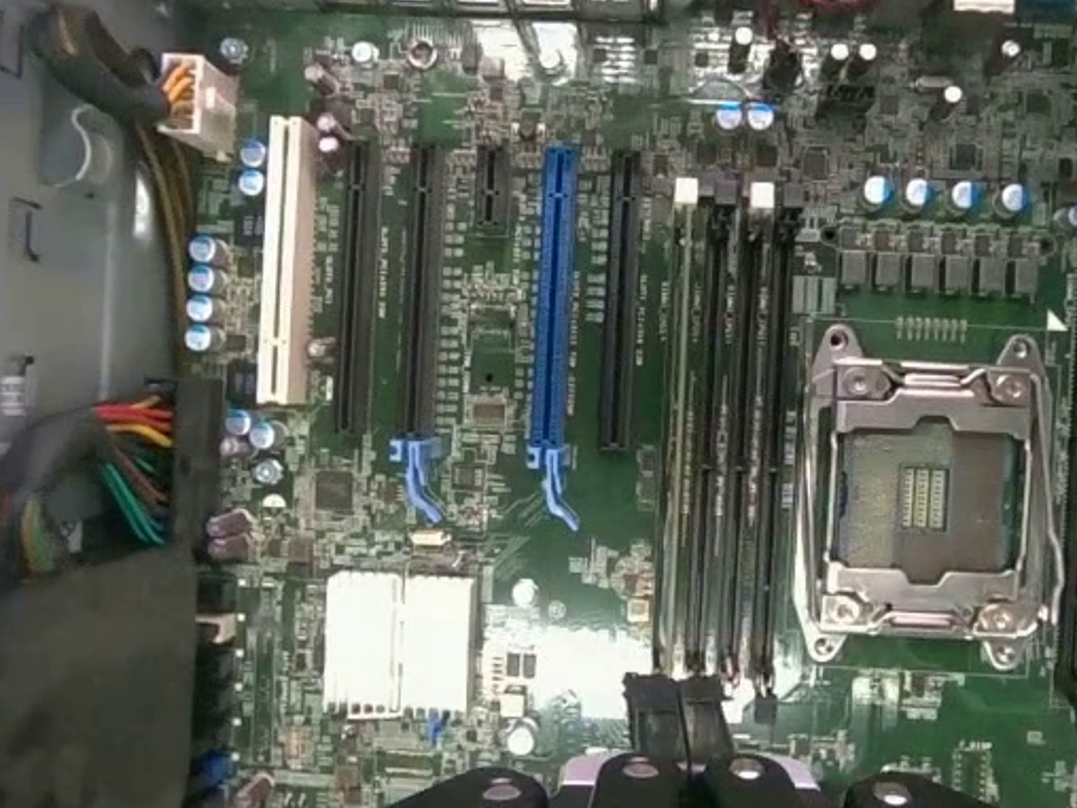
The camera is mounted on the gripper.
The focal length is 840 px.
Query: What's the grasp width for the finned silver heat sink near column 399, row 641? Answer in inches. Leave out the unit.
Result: 1.8
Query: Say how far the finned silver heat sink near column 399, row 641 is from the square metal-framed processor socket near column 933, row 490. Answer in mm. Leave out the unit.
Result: 169
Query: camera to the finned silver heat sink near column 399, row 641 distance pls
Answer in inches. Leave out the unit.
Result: 10.0
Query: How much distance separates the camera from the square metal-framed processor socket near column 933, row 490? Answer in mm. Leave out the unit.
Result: 254
